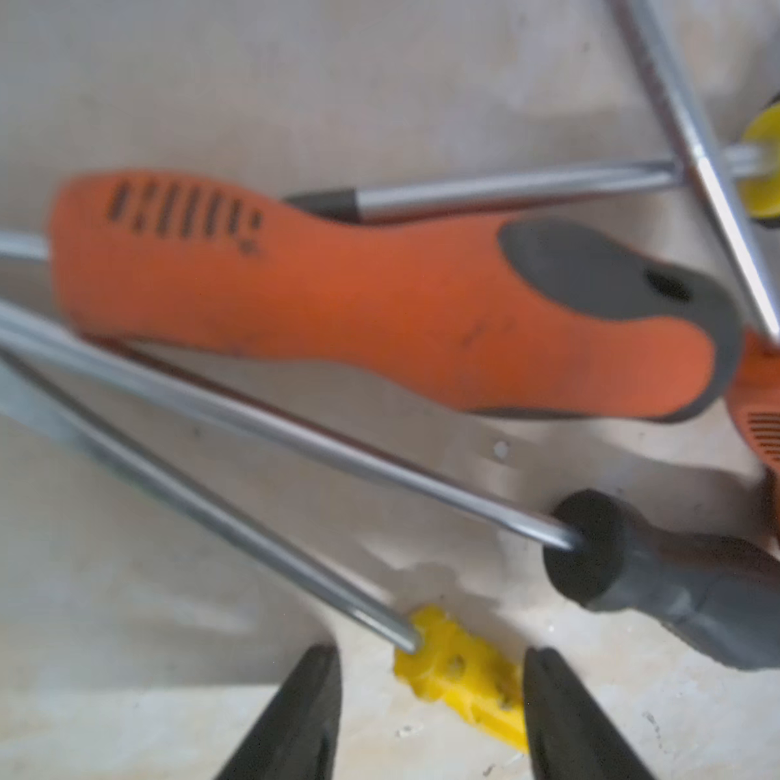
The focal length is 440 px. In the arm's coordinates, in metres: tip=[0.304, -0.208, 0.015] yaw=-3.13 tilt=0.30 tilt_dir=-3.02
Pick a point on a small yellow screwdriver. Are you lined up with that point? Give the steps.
Small yellow screwdriver: at (460, 675)
Spot straight below the gripper: (416, 657)
Error right in the image ≈ 0.007 m
Error up in the image ≈ 0.001 m
Image right, in the arm's axes = (cos(yaw), sin(yaw)) = (cos(-3.13), sin(-3.13)) = (-1.000, -0.012)
Image up, in the arm's axes = (-sin(yaw), cos(yaw)) = (0.012, -1.000)
Move = error right × image right + error up × image up = 0.007 × (-1.000, -0.012) + 0.001 × (0.012, -1.000) = (-0.007, -0.001) m
New position = tip + move = (0.304, -0.208) + (-0.007, -0.001) = (0.297, -0.209) m
Length of the move = √((-0.007)² + (-0.001)²) = 0.007 m
Lined up (within 0.02 m)? 0.007 < 0.02, so yes
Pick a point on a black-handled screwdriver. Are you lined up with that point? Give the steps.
Black-handled screwdriver: at (691, 593)
Spot straight below the gripper: (416, 657)
Error right in the image ≈ 0.051 m
Error up in the image ≈ 0.018 m
Image right, in the arm's axes = (cos(yaw), sin(yaw)) = (cos(-3.13), sin(-3.13)) = (-1.000, -0.012)
Image up, in the arm's axes = (-sin(yaw), cos(yaw)) = (0.012, -1.000)
Move = error right × image right + error up × image up = 0.051 × (-1.000, -0.012) + 0.018 × (0.012, -1.000) = (-0.051, -0.019) m
New position = tip + move = (0.304, -0.208) + (-0.051, -0.019) = (0.253, -0.227) m
Length of the move = √((-0.051)² + (-0.019)²) = 0.054 m
Lined up (within 0.02 m)? 0.054 ≥ 0.02, so no
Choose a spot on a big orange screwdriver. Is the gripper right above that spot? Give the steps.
Big orange screwdriver: at (387, 298)
Spot straight below the gripper: (416, 657)
Error right in the image ≈ -0.007 m
Error up in the image ≈ 0.076 m
Image right, in the arm's axes = (cos(yaw), sin(yaw)) = (cos(-3.13), sin(-3.13)) = (-1.000, -0.012)
Image up, in the arm's axes = (-sin(yaw), cos(yaw)) = (0.012, -1.000)
Move = error right × image right + error up × image up = -0.007 × (-1.000, -0.012) + 0.076 × (0.012, -1.000) = (0.008, -0.076) m
New position = tip + move = (0.304, -0.208) + (0.008, -0.076) = (0.312, -0.284) m
Length of the move = √(0.008² + (-0.076)²) = 0.076 m
Lined up (within 0.02 m)? 0.076 ≥ 0.02, so no
